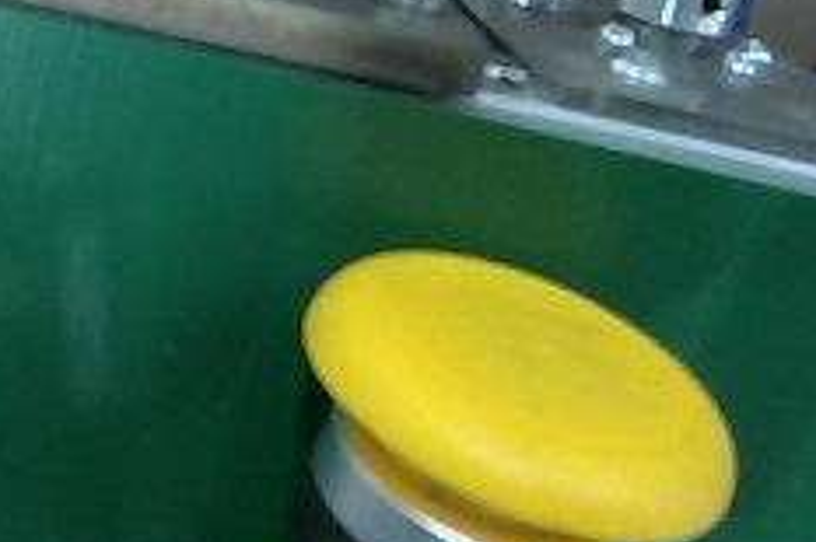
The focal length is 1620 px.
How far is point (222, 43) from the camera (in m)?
0.150
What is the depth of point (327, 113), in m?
0.153
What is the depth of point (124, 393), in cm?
15.8
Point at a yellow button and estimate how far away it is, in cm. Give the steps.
Position in the image: (516, 393)
Endpoints: (315, 295), (725, 500)
Span in the image = √((725 - 315)² + (500 - 295)²) = 458 px
Real span ≈ 4.0 cm
Distance = focal length × real span / span in the image = 1620 × 4.0 / 458 = 14.1 cm
